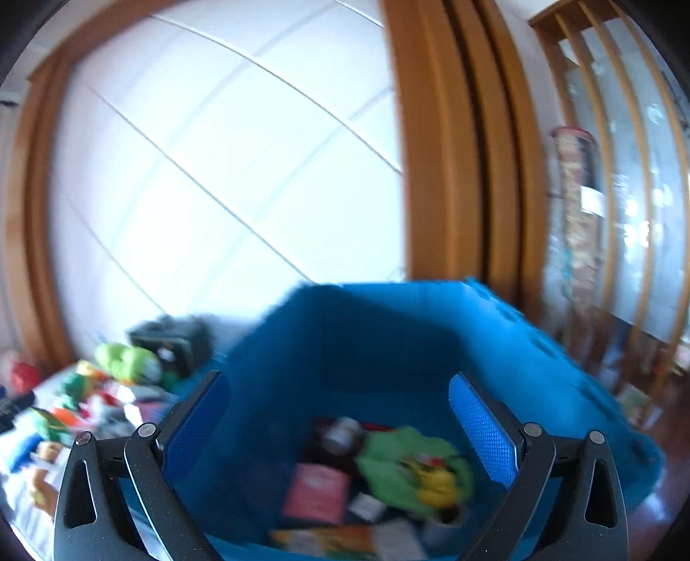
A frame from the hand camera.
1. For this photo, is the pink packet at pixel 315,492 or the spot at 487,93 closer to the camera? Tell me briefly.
The pink packet at pixel 315,492, I think.
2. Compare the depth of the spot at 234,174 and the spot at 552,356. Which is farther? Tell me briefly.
Probably the spot at 234,174.
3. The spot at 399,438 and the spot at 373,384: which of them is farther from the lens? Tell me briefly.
It would be the spot at 373,384.
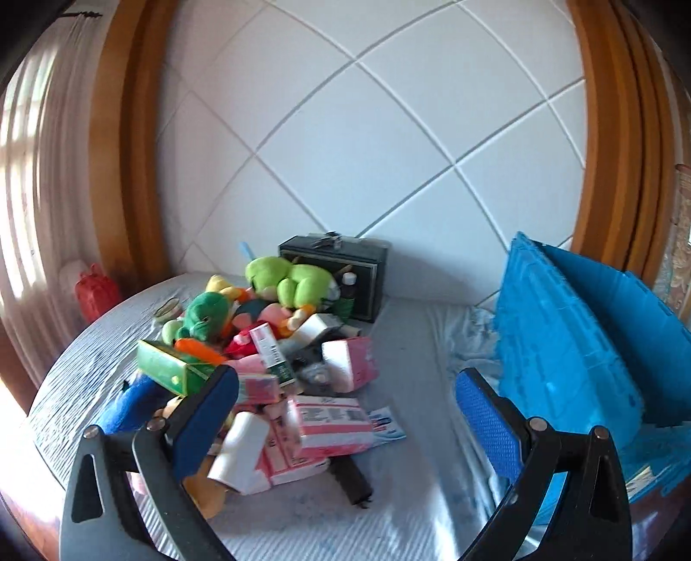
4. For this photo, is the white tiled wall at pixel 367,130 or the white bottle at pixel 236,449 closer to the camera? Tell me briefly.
The white bottle, I think.
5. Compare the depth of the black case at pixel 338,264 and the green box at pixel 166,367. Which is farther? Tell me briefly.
Probably the black case.
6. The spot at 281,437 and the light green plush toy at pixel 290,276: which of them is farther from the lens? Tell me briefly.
It would be the light green plush toy at pixel 290,276.
